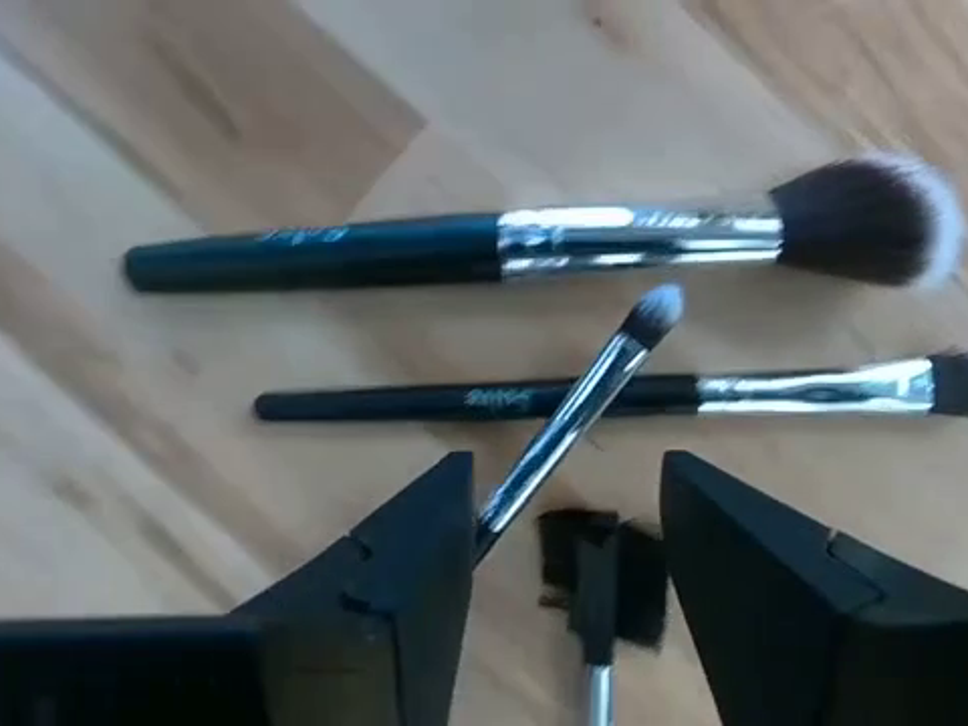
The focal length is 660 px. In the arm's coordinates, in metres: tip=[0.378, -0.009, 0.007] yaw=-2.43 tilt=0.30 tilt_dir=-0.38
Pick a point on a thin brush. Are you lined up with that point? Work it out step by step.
Thin brush: pixel (654, 315)
Going straight down, the gripper lands at: (583, 454)
Error right in the picture: about 0.011 m
Error up in the picture: about 0.027 m
Picture right, in the arm's axes = (cos(yaw), sin(yaw)) = (cos(-2.43), sin(-2.43)) = (-0.757, -0.653)
Picture up, in the arm's axes = (-sin(yaw), cos(yaw)) = (0.653, -0.757)
Move = error right * picture right + error up * picture up = 0.011 * (-0.757, -0.653) + 0.027 * (0.653, -0.757) = (0.009, -0.028) m
Target = tip + move = (0.378, -0.009) + (0.009, -0.028) = (0.387, -0.037) m
Distance to move = sqrt(0.009^2 + (-0.028)^2) = 0.029 m
Lined up (within 0.02 m)? 0.029 >= 0.02, so no
